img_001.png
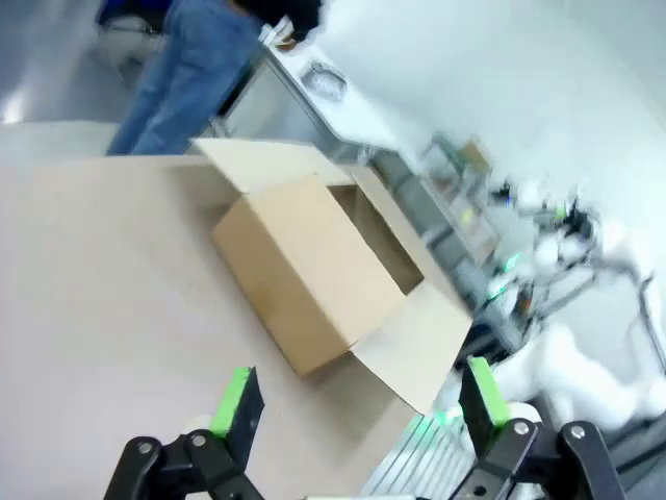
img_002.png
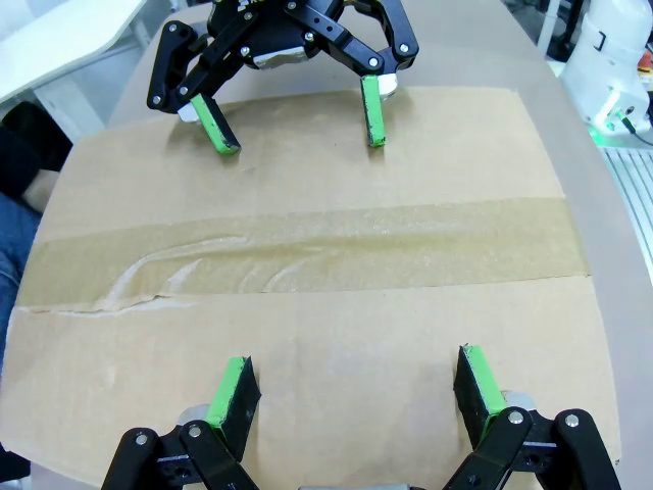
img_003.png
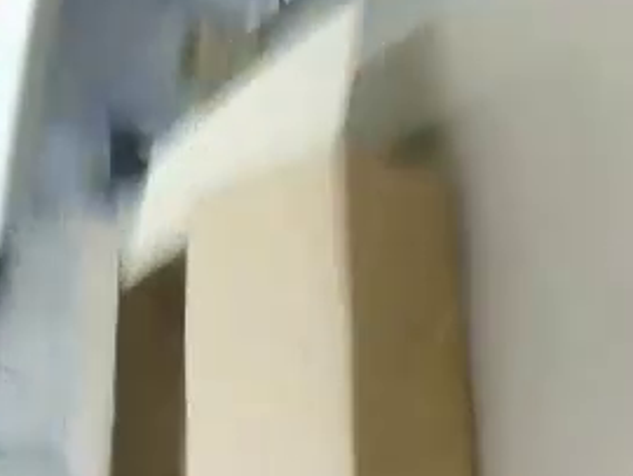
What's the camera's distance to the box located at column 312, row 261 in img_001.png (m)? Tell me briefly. Looks like 0.48 m.
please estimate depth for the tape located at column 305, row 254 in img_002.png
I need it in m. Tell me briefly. Around 0.18 m.
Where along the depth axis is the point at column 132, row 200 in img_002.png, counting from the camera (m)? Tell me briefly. Close to 0.21 m.
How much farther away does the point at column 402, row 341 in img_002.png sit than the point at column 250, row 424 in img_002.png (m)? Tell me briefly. Roughly 0.02 m farther from the camera.
